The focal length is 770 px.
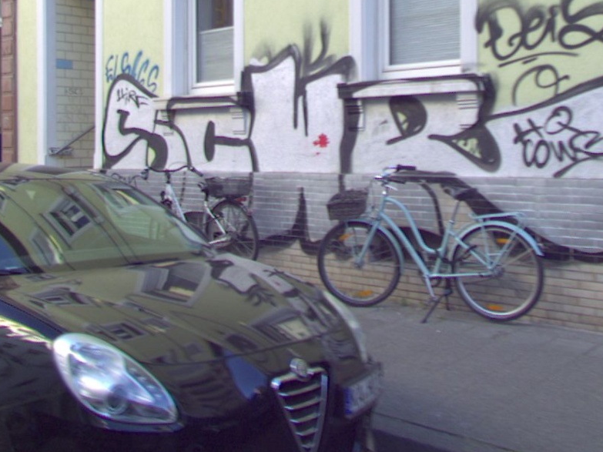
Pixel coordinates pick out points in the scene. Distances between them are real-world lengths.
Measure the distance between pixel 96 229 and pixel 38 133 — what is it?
618cm

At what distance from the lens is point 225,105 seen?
7.87 m

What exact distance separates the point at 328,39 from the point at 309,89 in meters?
0.49

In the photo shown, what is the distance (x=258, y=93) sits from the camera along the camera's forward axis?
762cm

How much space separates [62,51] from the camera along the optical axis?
10.6m

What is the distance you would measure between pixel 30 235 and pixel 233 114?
2.78 m

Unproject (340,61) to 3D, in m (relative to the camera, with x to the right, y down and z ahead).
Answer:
(0.36, -1.45, 6.88)

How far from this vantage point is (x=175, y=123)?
28.0ft

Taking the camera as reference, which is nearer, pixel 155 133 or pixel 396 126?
pixel 396 126

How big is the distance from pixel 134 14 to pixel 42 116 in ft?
7.84

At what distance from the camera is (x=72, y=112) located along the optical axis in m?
10.7

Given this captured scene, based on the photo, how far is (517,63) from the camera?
5.71 m

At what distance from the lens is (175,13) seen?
8.50 meters

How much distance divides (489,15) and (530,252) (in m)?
1.78

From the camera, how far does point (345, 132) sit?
6933mm

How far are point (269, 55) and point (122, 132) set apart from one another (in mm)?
2570

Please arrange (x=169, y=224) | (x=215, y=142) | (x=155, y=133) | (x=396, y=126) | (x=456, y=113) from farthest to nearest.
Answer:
1. (x=155, y=133)
2. (x=215, y=142)
3. (x=396, y=126)
4. (x=456, y=113)
5. (x=169, y=224)

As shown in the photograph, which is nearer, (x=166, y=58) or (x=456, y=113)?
(x=456, y=113)

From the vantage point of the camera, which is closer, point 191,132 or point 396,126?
point 396,126

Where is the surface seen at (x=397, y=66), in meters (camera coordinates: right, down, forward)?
(0.86, -1.38, 6.74)

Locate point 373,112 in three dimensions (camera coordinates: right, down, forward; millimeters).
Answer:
(632, -976, 6690)

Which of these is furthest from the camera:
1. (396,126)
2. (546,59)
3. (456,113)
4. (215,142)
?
(215,142)

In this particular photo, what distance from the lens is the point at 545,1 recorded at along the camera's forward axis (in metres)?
5.51
